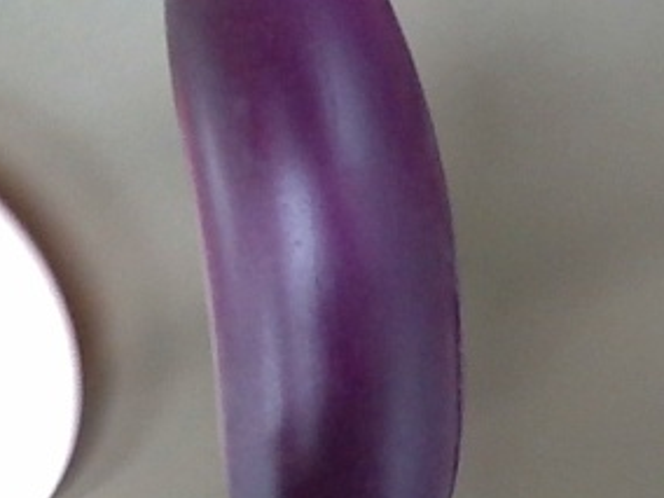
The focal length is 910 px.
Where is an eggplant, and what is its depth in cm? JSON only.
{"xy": [307, 134], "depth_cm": 12.8}
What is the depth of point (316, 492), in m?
0.14
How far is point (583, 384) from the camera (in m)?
0.34
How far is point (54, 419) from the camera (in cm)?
33.5
